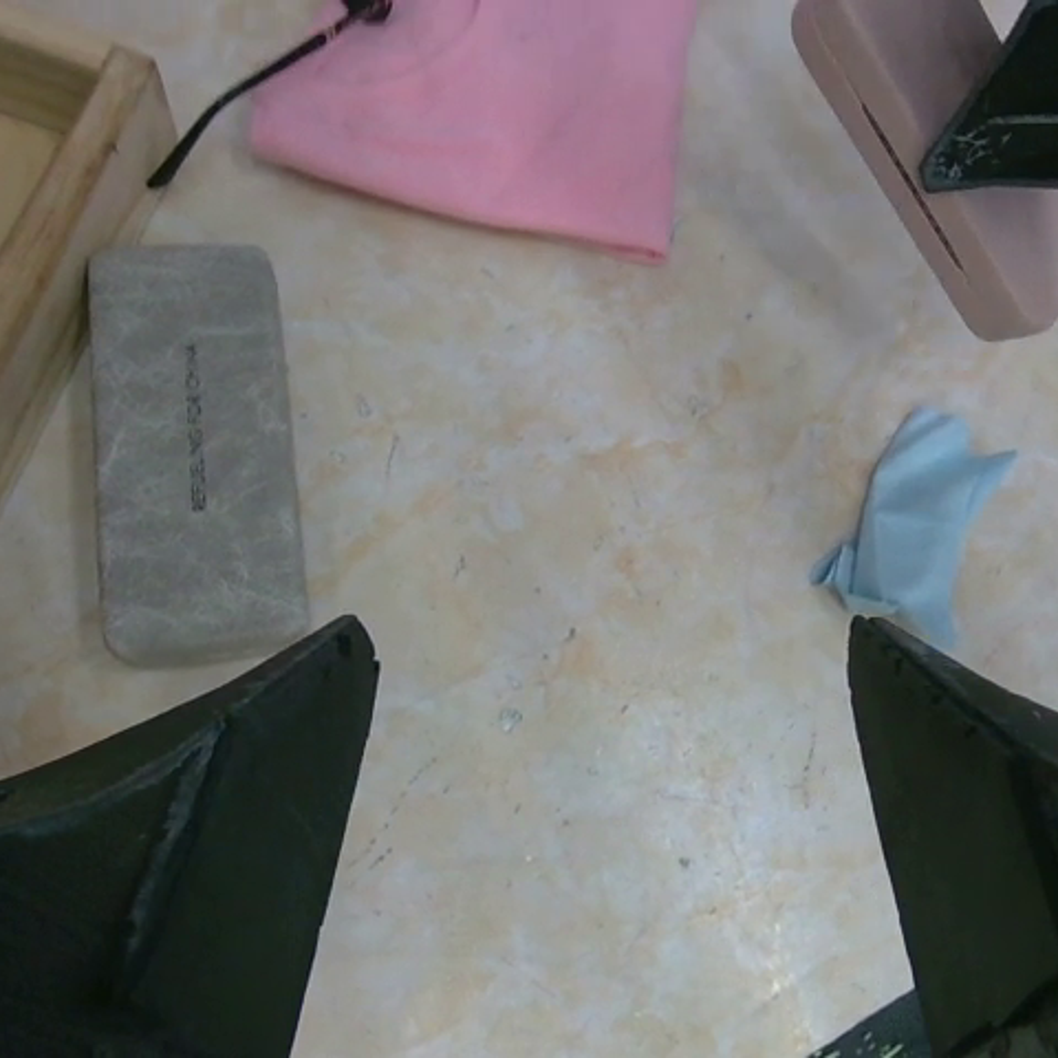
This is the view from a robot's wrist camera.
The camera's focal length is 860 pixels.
- How long is the grey case, measured along its longest visible side? Tell me briefly.
- It measures roughly 6.3 in.
- Estimate the distance that separates the light-blue cloth at (931, 486) and the pink cloth at (530, 115). Tell me briefly.
- About 10.4 in, straight-line.
- Tell which is farther away: the grey case or the pink cloth at (530, 115). Tell me briefly.
- The pink cloth, I'd say.
- Please tell me the depth of the light-blue cloth at (931, 486) as seen from the camera. Tell me briefly.
- I'd estimate 16.6 in.
